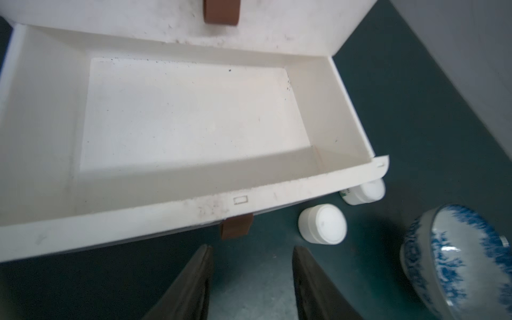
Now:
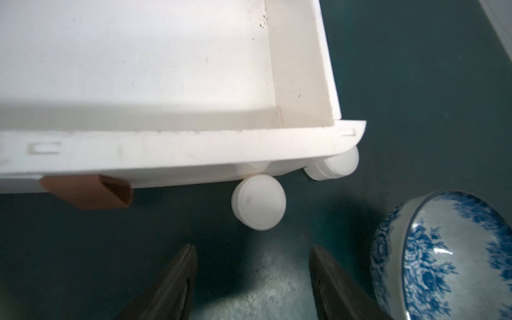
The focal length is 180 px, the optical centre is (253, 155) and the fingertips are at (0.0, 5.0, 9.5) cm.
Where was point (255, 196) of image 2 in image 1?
[326, 219]
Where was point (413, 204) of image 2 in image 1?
[428, 215]
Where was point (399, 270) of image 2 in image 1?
[431, 264]
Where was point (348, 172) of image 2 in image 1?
[380, 196]
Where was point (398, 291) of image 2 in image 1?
[434, 279]
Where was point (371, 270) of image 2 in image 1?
[408, 269]
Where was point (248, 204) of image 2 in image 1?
[323, 225]
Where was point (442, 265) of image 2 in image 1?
[452, 261]
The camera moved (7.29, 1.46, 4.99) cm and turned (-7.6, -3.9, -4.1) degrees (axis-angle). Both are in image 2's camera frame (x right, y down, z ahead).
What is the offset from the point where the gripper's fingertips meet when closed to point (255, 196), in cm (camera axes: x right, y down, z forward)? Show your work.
Same point in image 1: (326, 219)
Lens distortion: small
With the camera's turn undone = (326, 219) rotated by (7.6, 3.9, 4.1) degrees = (334, 200)
Disparity in x = 334 - 255 = 79 px
Pixels from centre = 334 - 253 = 81 px
Depth = (focal length * move right - pixels from centre * move ahead) / disparity = (180 * 7.29 - 81 * 4.99) / 79 = (1312.2 - 404.19) / 79 = 908.01 / 79 = 11.5 cm
Right of the camera = (x - centre x) * depth / focal length = (255 - 253) * 11.5 / 180 = 0.1 cm
Down from the camera = (y - centre y) * depth / focal length = (196 - 155) * 11.5 / 180 = 2.6 cm
Offset = (right, down, depth) - fingertips = (0.1, 2.6, 11.5) - (0.0, 5.0, 9.5) = (0.1, -2.4, 2.0) cm
Between the fingers? no
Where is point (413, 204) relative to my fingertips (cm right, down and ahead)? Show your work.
Same point in image 1: (428, 215)
Lens distortion: small, but non-square pixels can throw off triangulation
Depth by eye ~ 12.1 cm
Right of the camera ~ 10.8 cm
Down from the camera ~ 3.1 cm
Offset = (right, down, depth) - fingertips = (10.8, 3.1, 12.1) - (0.0, 5.0, 9.5) = (10.8, -1.9, 2.6) cm
Between the fingers? no
